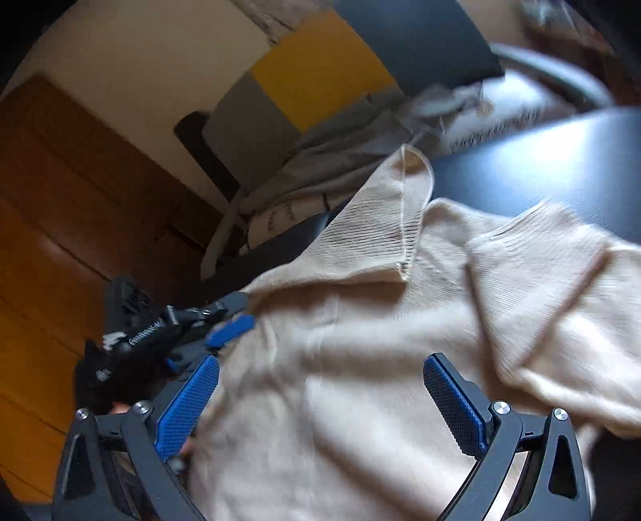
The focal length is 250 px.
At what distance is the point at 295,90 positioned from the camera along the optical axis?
2.127 feet

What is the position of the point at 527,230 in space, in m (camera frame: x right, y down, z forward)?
(0.194, -0.045, 0.166)

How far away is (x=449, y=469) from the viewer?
0.118 metres

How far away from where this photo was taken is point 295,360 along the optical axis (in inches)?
10.67

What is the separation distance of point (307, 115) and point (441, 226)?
0.714 meters

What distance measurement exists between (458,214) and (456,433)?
0.721ft

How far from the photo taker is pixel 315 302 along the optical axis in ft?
0.963

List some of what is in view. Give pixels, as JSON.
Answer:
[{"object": "dark desk", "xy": [541, 161]}]

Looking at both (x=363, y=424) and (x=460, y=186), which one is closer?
(x=363, y=424)

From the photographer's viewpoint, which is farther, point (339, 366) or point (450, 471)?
point (339, 366)

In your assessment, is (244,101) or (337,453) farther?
(244,101)

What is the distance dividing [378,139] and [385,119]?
9.6 centimetres

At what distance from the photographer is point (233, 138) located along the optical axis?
871 mm

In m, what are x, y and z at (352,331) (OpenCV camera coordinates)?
(0.033, 0.052, 0.242)

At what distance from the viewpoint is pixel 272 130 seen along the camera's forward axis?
795 mm

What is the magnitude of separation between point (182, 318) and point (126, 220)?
1.362m

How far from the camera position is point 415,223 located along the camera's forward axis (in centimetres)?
25.4

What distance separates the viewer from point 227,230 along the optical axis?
3.109 ft
